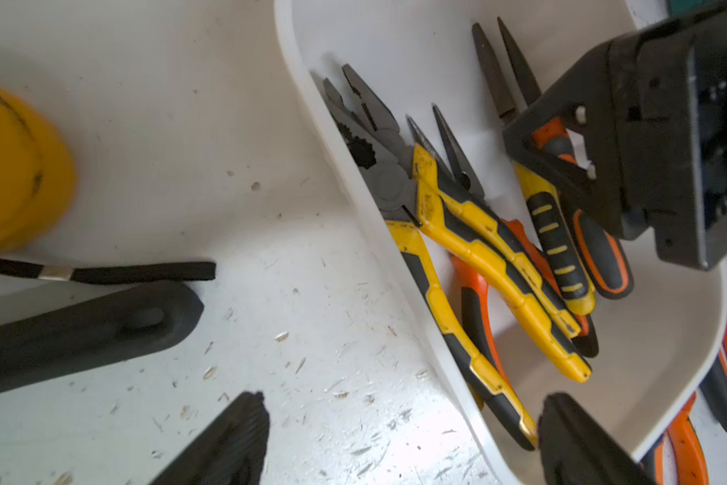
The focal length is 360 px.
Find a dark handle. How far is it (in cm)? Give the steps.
Location: (28, 352)
Edges: (33, 317), (50, 378)
Span in pixels = √((50 - 33)² + (378 - 317)²) = 63 px
Physical span ≈ 2.2 cm
Depth = focal length · physical span / span in pixels = 360 · 2.2 / 63 = 12.6 cm
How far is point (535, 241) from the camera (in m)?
0.219
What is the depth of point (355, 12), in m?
0.188
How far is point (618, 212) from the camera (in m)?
0.131
